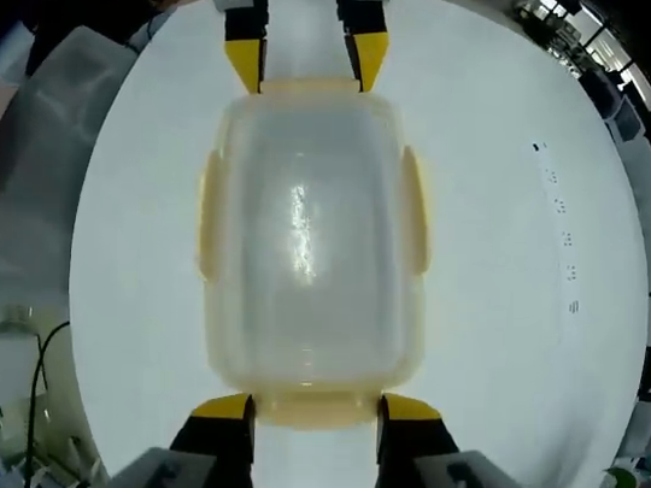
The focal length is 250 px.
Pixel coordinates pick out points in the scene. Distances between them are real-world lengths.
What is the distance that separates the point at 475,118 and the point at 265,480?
1.417ft

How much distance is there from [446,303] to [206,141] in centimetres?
25.8

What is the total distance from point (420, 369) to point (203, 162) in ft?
0.849

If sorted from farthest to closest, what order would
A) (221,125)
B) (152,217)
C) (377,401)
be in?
(221,125)
(152,217)
(377,401)

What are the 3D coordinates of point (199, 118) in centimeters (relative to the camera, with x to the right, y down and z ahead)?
(-12.7, -13.4, 21.6)

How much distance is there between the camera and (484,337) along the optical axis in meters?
0.181

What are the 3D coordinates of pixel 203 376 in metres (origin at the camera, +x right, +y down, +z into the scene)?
(-0.098, 0.104, 0.165)

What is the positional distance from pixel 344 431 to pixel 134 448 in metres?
0.226

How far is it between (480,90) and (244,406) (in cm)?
40.0

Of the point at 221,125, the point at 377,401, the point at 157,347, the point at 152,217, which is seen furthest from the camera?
the point at 221,125

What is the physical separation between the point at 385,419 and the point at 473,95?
13.77 inches

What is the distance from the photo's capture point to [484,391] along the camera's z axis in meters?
0.170

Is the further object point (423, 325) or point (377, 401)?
point (423, 325)

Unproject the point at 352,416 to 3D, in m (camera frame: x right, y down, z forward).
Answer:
(0.014, 0.082, 0.101)

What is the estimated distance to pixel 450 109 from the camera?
0.760ft

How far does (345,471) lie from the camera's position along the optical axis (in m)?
0.151

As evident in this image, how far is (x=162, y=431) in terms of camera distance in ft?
0.487

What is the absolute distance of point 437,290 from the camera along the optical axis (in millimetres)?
188

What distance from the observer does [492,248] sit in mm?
198

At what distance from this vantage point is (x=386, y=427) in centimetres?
7.1

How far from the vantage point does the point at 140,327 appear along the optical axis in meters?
0.170

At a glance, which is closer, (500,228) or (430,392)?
(430,392)

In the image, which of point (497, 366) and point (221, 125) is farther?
point (221, 125)
